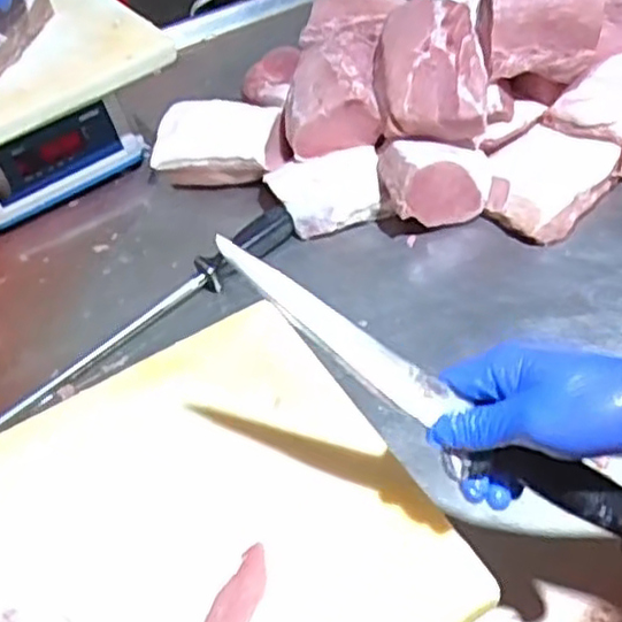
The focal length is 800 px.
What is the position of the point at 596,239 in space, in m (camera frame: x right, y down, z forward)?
(0.317, -0.079, 0.875)

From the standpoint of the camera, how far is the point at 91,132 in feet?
3.330

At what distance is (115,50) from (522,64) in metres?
0.471

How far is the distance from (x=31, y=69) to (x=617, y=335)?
0.749 meters

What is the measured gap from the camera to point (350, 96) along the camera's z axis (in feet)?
3.011

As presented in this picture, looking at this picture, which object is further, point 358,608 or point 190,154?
point 190,154

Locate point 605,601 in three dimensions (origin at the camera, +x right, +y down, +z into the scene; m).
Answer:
(0.226, 0.224, 0.614)

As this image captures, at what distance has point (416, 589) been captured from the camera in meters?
0.516

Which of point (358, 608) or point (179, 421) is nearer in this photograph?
point (358, 608)

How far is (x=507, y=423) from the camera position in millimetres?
424

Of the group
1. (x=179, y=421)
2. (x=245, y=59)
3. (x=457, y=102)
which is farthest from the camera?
(x=245, y=59)

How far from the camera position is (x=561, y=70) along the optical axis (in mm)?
922

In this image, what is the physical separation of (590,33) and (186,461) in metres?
0.671

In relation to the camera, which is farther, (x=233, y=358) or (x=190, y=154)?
(x=190, y=154)

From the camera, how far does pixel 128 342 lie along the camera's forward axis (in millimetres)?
848

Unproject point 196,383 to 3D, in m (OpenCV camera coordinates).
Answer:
(-0.088, 0.056, 0.621)

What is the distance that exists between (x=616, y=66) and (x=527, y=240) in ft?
0.791

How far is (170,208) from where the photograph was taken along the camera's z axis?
1.033 metres

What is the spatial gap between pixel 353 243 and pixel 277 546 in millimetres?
450

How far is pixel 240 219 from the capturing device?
3.256ft

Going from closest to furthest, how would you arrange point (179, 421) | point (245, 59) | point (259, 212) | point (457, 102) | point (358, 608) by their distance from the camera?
point (358, 608) → point (179, 421) → point (457, 102) → point (259, 212) → point (245, 59)

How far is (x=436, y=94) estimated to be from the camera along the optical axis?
34.61 inches

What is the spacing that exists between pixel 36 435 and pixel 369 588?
271mm
